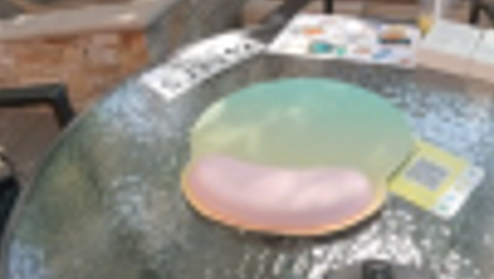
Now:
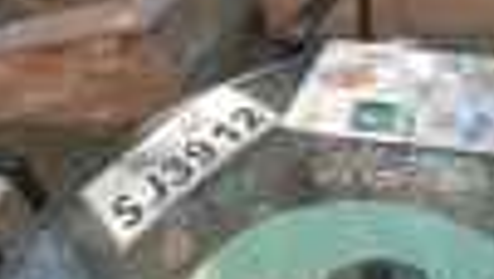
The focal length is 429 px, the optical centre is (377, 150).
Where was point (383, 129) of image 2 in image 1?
[326, 53]
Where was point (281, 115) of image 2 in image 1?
[265, 45]
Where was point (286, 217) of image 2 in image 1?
[266, 84]
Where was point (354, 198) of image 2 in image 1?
[305, 78]
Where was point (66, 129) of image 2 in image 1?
hidden
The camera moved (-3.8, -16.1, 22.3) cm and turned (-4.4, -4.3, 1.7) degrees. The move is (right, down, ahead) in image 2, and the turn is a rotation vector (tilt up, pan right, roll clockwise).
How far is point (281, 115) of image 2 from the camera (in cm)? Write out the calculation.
In image 1: (265, 45)
Lens distortion: too large to triangulate
Depth ≈ 36.7 cm
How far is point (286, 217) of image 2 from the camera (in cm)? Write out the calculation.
In image 1: (266, 84)
Lens distortion: small
Corrected for the turn = (266, 84) rotated by (4.4, 4.3, -1.7) degrees = (296, 54)
Disparity in y = 54 - 217 = -163 px
Pixels from centre = 54 - 150 = -96 px
Depth = (focal length · move down - pixels from centre · move ahead) / disparity = (429 · (-16.1) - (-96) · 22.3) / (-163) = (-6906.9 - (-2140.8)) / (-163) = -4766.1 / (-163) = 29.2 cm
